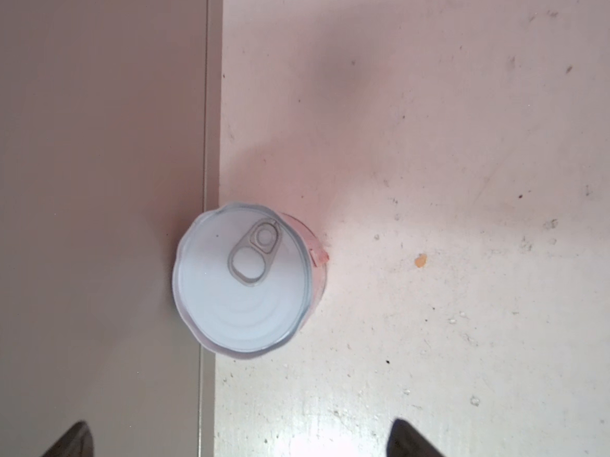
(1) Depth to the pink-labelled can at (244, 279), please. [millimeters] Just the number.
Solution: 172
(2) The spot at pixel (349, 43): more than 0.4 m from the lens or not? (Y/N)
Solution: N
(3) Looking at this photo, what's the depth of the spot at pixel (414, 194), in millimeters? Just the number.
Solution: 224
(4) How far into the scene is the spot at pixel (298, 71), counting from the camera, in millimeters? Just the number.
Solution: 237
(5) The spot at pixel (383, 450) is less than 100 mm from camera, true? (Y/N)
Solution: N
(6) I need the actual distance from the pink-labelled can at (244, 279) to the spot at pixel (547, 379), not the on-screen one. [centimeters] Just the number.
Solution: 16.7
